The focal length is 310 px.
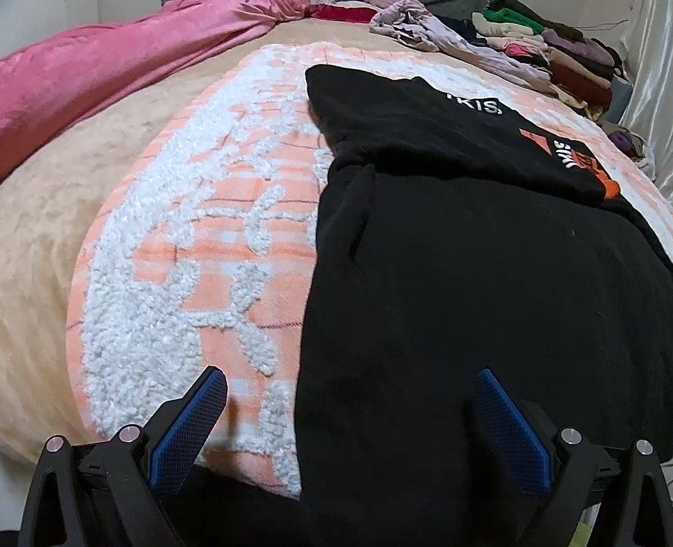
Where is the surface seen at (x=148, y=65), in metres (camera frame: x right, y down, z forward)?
(-0.338, -0.373, 0.374)

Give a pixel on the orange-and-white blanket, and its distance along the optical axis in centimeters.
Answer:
(210, 229), 15.7 centimeters

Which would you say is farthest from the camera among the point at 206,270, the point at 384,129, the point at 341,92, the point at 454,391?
the point at 341,92

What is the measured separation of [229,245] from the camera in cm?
15.3

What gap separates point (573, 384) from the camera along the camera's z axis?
11.6cm

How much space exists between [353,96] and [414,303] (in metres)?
0.205

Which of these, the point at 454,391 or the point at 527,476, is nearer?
the point at 527,476

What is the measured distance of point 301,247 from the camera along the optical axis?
6.22 inches

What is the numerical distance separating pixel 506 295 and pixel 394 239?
0.066m

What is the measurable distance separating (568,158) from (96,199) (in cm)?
47.0

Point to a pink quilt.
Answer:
(75, 84)

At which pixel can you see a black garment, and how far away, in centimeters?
(489, 288), 14.3 centimeters

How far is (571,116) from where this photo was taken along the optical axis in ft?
1.921

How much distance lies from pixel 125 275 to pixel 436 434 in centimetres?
16.4

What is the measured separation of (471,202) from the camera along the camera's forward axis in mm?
185

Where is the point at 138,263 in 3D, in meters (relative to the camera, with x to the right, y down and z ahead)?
(-0.105, -0.007, 0.138)

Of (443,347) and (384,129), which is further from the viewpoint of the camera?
(384,129)

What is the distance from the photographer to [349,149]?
19.1cm

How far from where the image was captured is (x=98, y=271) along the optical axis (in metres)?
0.132

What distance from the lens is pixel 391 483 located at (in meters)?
0.089
